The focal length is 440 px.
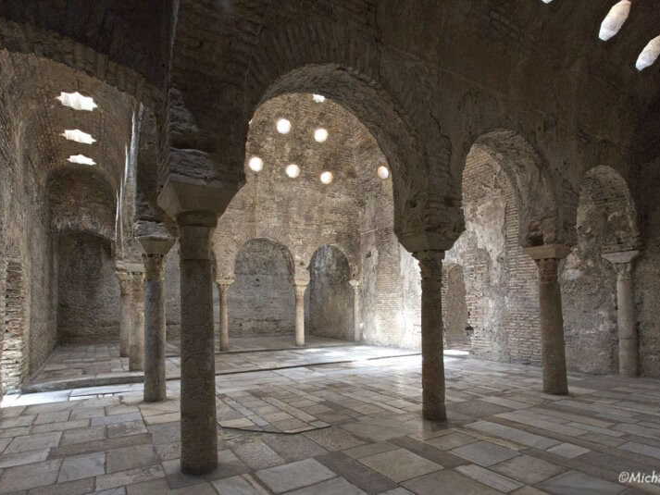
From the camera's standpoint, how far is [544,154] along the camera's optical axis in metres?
7.38

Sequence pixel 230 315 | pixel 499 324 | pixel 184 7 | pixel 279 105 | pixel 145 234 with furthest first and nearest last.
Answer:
pixel 230 315
pixel 279 105
pixel 499 324
pixel 145 234
pixel 184 7

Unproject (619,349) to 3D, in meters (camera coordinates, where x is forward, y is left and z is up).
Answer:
(9.22, -5.95, -2.09)

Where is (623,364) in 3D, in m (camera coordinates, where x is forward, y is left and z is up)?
(9.11, -5.96, -2.37)

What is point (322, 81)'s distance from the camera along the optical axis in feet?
18.5

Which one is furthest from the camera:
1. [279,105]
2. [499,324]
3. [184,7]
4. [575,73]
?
[279,105]

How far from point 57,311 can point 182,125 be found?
1544cm

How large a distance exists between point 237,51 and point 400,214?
10.5ft

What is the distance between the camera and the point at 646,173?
9.27 m

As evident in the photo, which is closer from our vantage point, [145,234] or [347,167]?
[145,234]

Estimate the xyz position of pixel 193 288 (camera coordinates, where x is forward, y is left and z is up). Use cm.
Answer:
(418, 131, -39)

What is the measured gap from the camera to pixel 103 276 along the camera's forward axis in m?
17.4

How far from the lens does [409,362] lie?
11.4 metres

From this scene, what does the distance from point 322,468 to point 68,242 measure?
16.6m

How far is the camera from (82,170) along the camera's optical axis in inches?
570

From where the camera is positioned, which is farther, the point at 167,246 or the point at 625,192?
the point at 625,192

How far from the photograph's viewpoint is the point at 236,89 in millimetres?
4219

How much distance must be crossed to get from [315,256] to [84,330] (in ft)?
31.9

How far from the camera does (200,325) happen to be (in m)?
4.18

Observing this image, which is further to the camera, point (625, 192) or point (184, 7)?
point (625, 192)

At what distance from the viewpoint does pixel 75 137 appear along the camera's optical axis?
10.7 meters

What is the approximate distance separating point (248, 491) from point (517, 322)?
8658 mm

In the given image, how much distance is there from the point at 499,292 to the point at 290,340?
29.4 feet
